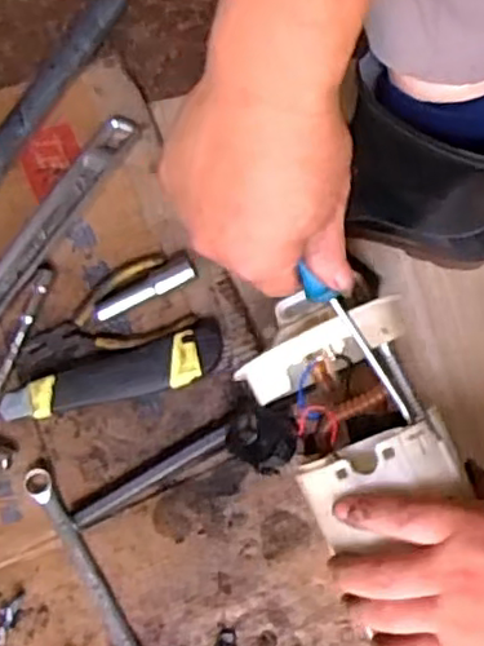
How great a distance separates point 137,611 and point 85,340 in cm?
19.6

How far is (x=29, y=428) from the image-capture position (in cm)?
58.8

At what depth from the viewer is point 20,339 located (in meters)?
0.603

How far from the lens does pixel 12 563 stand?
1.845ft

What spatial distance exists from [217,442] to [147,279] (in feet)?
0.442

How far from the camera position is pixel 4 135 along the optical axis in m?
0.641

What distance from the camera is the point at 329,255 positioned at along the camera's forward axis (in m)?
0.386

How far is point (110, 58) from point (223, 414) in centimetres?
34.1

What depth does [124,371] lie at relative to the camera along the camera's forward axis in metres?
0.585

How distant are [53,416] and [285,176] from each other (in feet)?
1.085

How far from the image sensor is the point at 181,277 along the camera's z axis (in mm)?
602

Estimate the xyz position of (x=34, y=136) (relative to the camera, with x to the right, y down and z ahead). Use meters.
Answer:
(-0.172, -0.156, 0.664)

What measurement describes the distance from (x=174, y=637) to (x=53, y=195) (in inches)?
13.55

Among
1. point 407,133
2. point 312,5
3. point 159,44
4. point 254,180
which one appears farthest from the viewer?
point 159,44

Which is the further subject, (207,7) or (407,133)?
(207,7)

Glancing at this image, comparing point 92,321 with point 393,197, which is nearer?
point 393,197

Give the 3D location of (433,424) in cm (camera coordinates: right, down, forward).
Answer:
(11.7, 6.1, 47.2)

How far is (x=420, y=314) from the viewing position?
0.601 metres

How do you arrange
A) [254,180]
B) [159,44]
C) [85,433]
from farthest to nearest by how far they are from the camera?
[159,44], [85,433], [254,180]

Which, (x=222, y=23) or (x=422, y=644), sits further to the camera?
(x=422, y=644)

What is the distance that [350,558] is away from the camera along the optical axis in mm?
456

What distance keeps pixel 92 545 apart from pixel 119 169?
0.293 metres

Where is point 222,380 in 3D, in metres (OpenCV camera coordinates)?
(-0.013, 0.042, 0.589)
